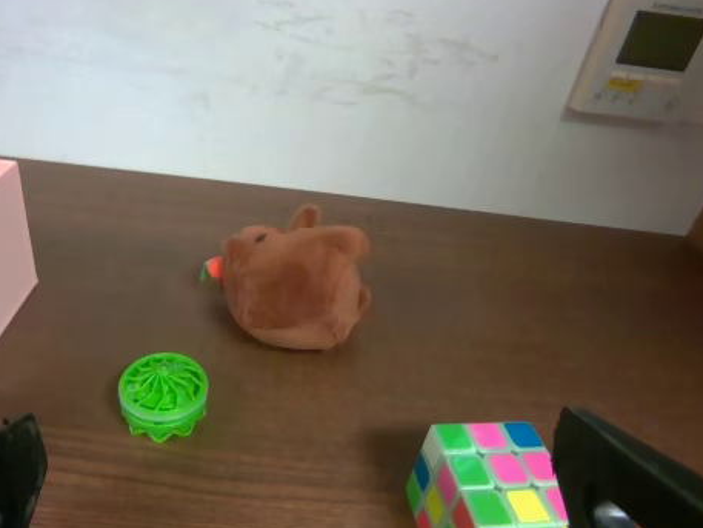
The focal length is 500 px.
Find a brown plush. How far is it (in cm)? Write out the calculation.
Position in the image: (297, 296)
Edges: (223, 277), (359, 277)
Apparent span = 359 - 223 = 136 px
True span: about 9.9 cm
Depth = focal length * true span / apparent span = 500 * 9.9 / 136 = 36.4 cm
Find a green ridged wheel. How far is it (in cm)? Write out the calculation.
Position in the image: (163, 380)
Edges: (163, 353), (163, 441)
Apparent span = 441 - 353 = 88 px
True span: about 5.4 cm
Depth = focal length * true span / apparent span = 500 * 5.4 / 88 = 30.7 cm
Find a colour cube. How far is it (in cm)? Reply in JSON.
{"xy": [482, 490], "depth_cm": 22.3}
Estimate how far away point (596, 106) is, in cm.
55.4
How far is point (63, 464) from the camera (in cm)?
27.2
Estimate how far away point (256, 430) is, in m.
0.306
